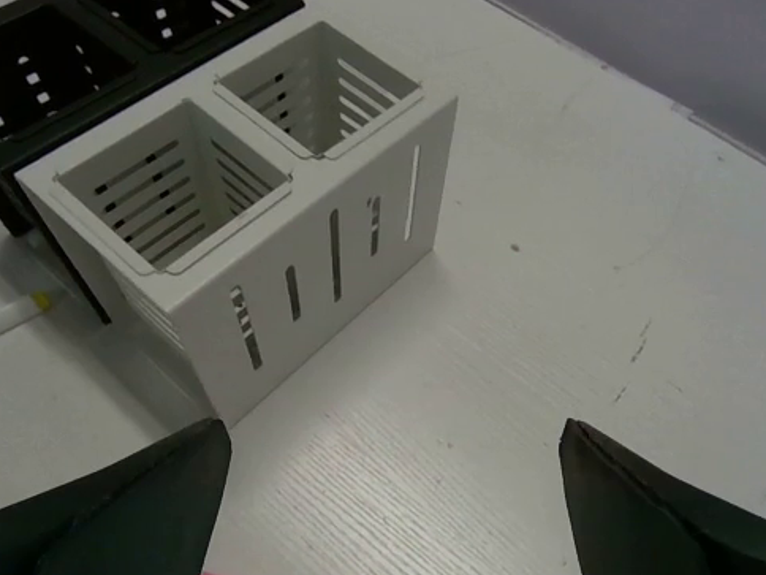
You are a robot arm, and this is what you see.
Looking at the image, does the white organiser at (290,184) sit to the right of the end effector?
no
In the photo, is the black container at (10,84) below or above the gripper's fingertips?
above
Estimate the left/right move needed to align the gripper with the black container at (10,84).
left: 22.4cm
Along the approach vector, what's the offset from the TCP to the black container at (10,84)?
25.4cm
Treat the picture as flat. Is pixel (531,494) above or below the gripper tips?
below
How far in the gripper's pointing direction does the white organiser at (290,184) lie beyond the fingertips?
16.2cm
